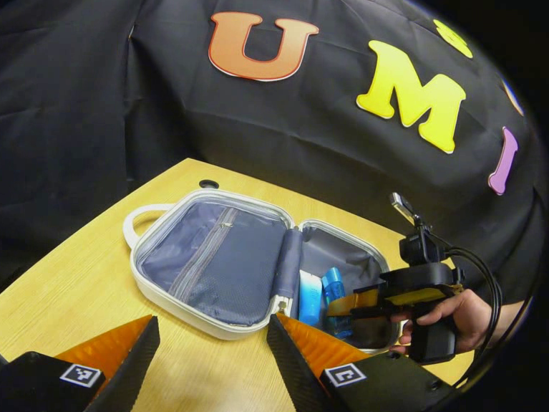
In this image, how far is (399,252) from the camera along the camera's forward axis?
2.033ft

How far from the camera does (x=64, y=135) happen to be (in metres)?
0.42

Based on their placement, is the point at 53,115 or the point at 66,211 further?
the point at 66,211

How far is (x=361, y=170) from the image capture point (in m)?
0.64

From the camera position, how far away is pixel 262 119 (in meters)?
0.60

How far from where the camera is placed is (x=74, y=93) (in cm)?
37.8

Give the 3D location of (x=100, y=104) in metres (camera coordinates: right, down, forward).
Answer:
(-0.481, -0.366, 0.473)

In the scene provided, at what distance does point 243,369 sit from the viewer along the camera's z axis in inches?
8.23

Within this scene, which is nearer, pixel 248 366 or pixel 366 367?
pixel 366 367

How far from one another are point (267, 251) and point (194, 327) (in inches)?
6.72

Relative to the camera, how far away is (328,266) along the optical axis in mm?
435

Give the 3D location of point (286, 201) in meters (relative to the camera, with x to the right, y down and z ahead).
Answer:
(0.034, -0.014, 0.632)

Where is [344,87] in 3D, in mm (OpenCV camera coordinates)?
(210, -361, 526)

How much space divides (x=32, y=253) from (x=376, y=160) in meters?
1.17

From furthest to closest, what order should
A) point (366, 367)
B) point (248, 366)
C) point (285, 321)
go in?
point (248, 366) → point (285, 321) → point (366, 367)

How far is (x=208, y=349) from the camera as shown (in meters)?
0.22

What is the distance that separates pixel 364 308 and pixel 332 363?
19.4cm

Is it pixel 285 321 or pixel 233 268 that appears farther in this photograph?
pixel 233 268

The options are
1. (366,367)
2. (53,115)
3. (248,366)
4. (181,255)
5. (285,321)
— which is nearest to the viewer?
(366,367)

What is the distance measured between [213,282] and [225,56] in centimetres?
62.6

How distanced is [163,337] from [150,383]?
73mm

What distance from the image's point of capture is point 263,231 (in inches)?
15.69

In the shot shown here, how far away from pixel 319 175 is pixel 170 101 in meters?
0.51
